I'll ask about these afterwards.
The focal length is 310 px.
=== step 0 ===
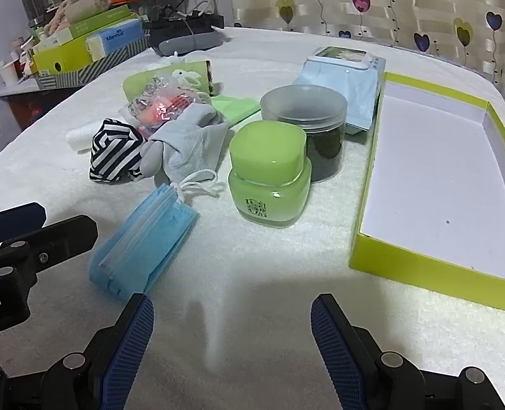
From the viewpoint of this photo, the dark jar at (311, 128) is 20.9 cm away.
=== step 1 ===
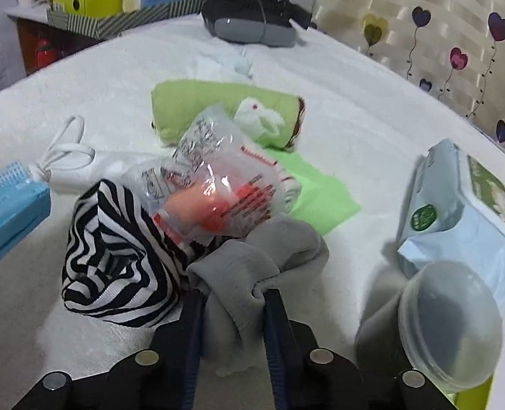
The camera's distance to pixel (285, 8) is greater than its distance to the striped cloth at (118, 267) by 27.2 cm.
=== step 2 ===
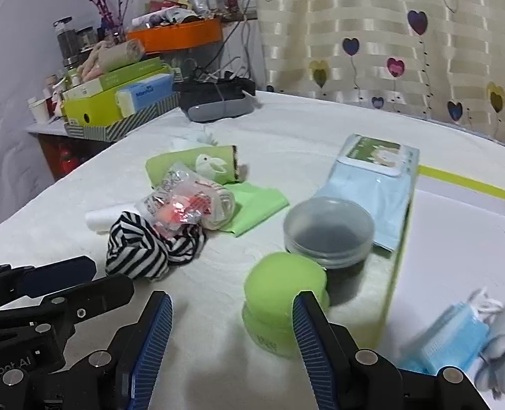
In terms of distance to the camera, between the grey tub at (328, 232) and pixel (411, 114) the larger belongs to pixel (411, 114).
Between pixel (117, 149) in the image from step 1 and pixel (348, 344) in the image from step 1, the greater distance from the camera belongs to pixel (117, 149) in the image from step 1.
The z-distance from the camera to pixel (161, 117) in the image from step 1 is 20.4 cm.
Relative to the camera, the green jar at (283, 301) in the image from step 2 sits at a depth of 17.0 cm.
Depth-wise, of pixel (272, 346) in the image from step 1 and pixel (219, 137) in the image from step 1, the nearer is pixel (272, 346) in the image from step 1.
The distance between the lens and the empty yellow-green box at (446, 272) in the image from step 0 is 15.0 cm.
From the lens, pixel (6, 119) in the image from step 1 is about 22.8 cm away.
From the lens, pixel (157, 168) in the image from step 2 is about 34.8 cm away.
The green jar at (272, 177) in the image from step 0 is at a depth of 18.5 cm.
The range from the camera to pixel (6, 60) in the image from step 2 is 78.2 cm.
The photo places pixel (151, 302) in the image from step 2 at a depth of 10.4 cm.
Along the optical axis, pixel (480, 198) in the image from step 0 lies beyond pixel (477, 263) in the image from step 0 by 4.3 cm.
